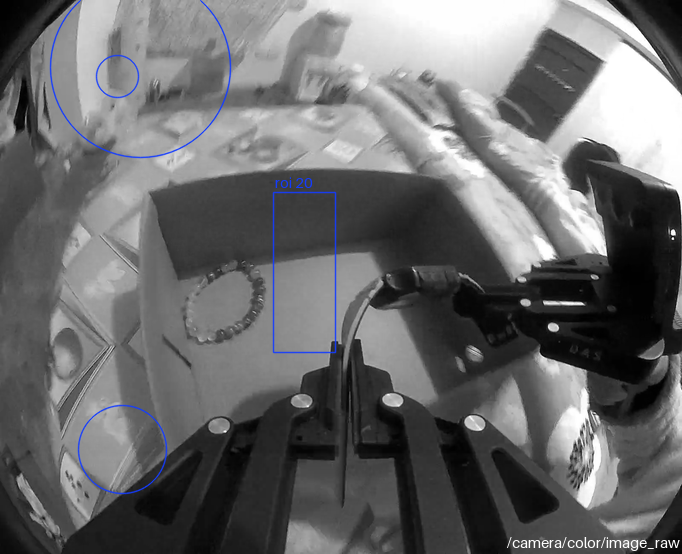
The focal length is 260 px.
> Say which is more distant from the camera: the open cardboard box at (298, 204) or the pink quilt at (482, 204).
the pink quilt
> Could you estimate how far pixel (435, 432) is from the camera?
6.2 centimeters
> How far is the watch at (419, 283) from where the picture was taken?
13.0 centimeters
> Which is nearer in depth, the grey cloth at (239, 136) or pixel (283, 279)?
pixel (283, 279)
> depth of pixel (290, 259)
27.4 centimeters
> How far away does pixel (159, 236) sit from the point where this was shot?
16.8 centimeters
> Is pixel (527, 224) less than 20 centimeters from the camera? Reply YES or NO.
NO
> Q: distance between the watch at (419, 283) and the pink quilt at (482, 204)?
38.4 centimeters
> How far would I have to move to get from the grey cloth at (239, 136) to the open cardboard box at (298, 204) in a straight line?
27.1 centimeters
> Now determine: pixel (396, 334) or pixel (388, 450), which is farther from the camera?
pixel (396, 334)
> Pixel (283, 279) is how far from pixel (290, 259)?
2.5 centimeters
